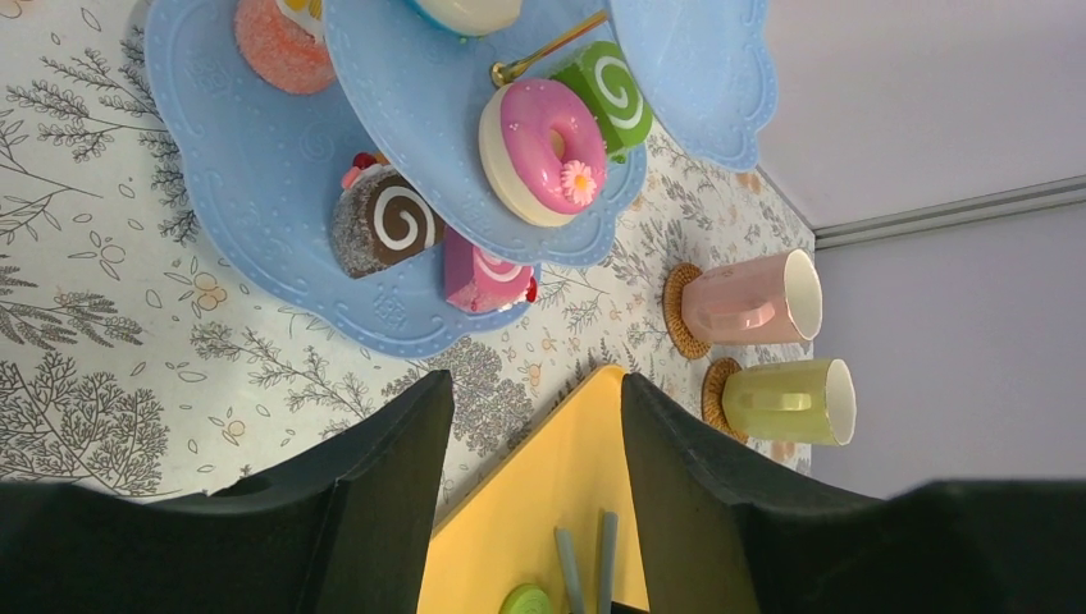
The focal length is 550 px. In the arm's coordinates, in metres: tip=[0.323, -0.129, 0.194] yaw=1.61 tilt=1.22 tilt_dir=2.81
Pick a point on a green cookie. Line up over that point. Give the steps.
Green cookie: at (593, 73)
Spot straight below the gripper: (282, 398)
Error right in the picture ≈ 0.085 m
Error up in the picture ≈ 0.160 m
Picture right, in the arm's axes = (cos(yaw), sin(yaw)) = (cos(1.61), sin(1.61)) = (-0.039, 0.999)
Picture up, in the arm's axes = (-sin(yaw), cos(yaw)) = (-0.999, -0.039)
Move = error right * picture right + error up * picture up = 0.085 * (-0.039, 0.999) + 0.160 * (-0.999, -0.039) = (-0.163, 0.079) m
Goal = tip + move = (0.323, -0.129) + (-0.163, 0.079) = (0.160, -0.050) m
Length of the move = sqrt((-0.163)^2 + 0.079^2) = 0.181 m
Already lined up (within 0.02 m)? 0.181 >= 0.02, so no
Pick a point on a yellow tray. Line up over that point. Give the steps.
Yellow tray: at (560, 482)
Spot straight below the gripper: (282, 398)
Error right in the picture ≈ 0.204 m
Error up in the picture ≈ -0.056 m
Picture right, in the arm's axes = (cos(yaw), sin(yaw)) = (cos(1.61), sin(1.61)) = (-0.039, 0.999)
Picture up, in the arm's axes = (-sin(yaw), cos(yaw)) = (-0.999, -0.039)
Move = error right * picture right + error up * picture up = 0.204 * (-0.039, 0.999) + (-0.056) * (-0.999, -0.039) = (0.048, 0.206) m
Goal = tip + move = (0.323, -0.129) + (0.048, 0.206) = (0.371, 0.077) m
Length of the move = sqrt(0.048^2 + 0.206^2) = 0.212 m
Already lined up (within 0.02 m)? 0.212 >= 0.02, so no
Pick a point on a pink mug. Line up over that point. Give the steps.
Pink mug: at (752, 301)
Spot straight below the gripper: (282, 398)
Error right in the picture ≈ 0.345 m
Error up in the picture ≈ 0.091 m
Picture right, in the arm's axes = (cos(yaw), sin(yaw)) = (cos(1.61), sin(1.61)) = (-0.039, 0.999)
Picture up, in the arm's axes = (-sin(yaw), cos(yaw)) = (-0.999, -0.039)
Move = error right * picture right + error up * picture up = 0.345 * (-0.039, 0.999) + 0.091 * (-0.999, -0.039) = (-0.104, 0.341) m
Goal = tip + move = (0.323, -0.129) + (-0.104, 0.341) = (0.219, 0.212) m
Length of the move = sqrt((-0.104)^2 + 0.341^2) = 0.357 m
Already lined up (within 0.02 m)? 0.357 >= 0.02, so no
